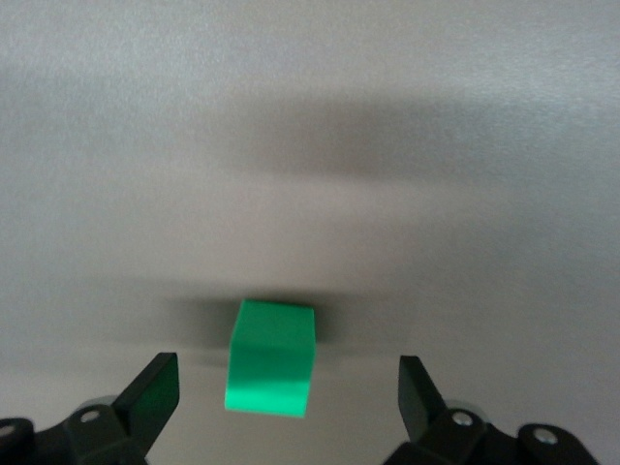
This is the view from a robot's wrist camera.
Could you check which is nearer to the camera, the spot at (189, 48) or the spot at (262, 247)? The spot at (189, 48) sits closer.
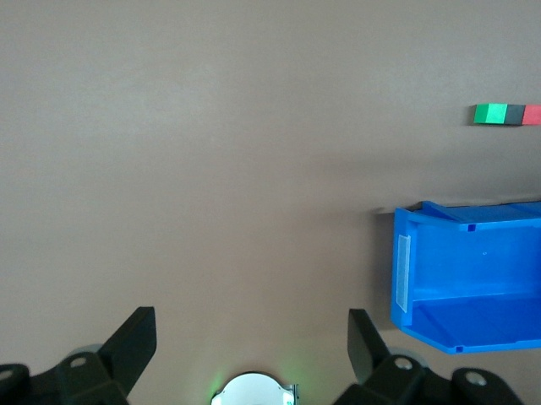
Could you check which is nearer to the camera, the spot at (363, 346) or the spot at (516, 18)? The spot at (363, 346) sits closer.
